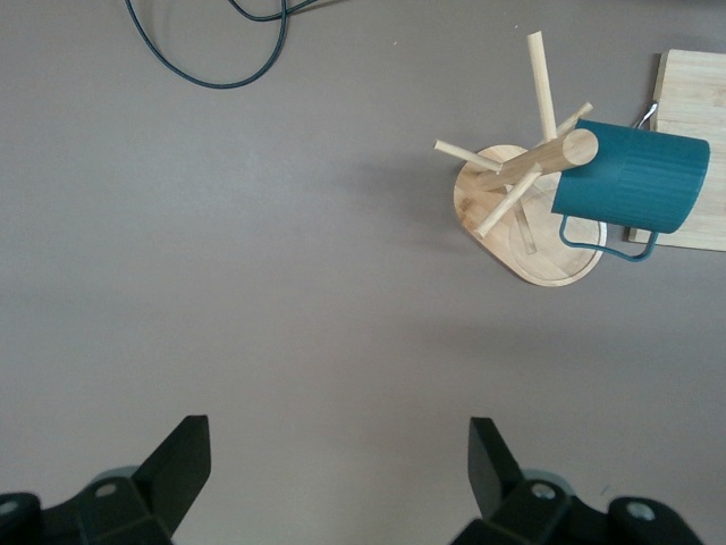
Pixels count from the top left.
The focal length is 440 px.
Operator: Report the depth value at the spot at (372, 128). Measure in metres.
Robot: about 0.579 m
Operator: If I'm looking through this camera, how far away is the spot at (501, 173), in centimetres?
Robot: about 44.9 cm
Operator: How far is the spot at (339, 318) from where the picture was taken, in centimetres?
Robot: about 61.3 cm
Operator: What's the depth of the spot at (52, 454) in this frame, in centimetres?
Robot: about 65.4 cm
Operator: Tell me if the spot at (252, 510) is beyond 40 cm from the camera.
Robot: yes
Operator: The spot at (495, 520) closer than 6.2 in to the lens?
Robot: yes
